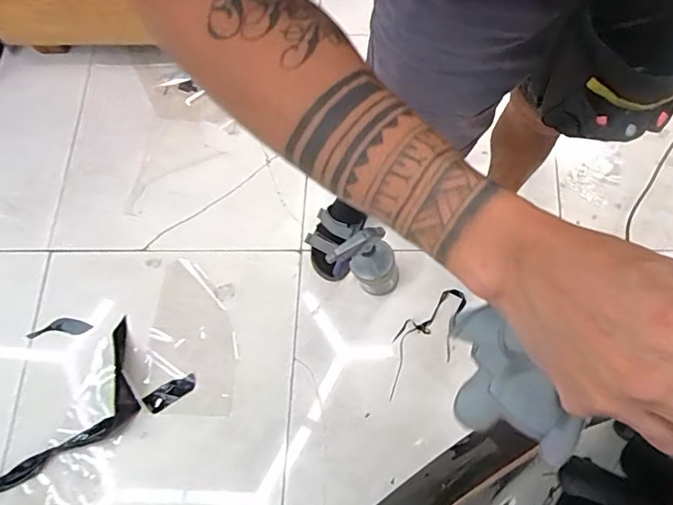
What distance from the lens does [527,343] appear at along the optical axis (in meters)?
0.226

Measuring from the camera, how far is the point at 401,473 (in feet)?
3.266

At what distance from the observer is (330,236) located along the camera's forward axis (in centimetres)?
117.1

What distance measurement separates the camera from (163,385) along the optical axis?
1.182 meters

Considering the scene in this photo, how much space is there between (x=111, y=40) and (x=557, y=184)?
110.2 centimetres

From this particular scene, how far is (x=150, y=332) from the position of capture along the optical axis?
4.015 ft

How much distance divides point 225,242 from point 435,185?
3.535ft

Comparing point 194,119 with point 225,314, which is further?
point 194,119

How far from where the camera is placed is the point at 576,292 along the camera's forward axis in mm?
195

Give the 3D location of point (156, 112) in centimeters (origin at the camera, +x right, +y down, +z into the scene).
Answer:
(-45.5, -36.2, 138.5)

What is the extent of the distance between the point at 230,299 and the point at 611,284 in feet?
3.536

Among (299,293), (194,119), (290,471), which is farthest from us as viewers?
(194,119)

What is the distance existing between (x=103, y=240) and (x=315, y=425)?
677 mm

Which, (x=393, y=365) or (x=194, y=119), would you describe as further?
(x=194, y=119)

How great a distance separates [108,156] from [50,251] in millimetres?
266

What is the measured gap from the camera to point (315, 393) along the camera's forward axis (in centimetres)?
109.4

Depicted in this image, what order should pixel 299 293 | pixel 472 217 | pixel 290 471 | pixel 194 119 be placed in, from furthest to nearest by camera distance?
pixel 194 119, pixel 299 293, pixel 290 471, pixel 472 217

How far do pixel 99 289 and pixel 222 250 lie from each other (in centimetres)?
29.1

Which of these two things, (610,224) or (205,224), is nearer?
(610,224)

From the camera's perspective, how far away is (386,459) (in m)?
1.013

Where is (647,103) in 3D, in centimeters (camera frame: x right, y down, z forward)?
(26.7, -12.8, 39.3)

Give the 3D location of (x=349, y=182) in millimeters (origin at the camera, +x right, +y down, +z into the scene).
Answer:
(8, -33, 241)

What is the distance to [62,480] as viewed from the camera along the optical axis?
1133 mm
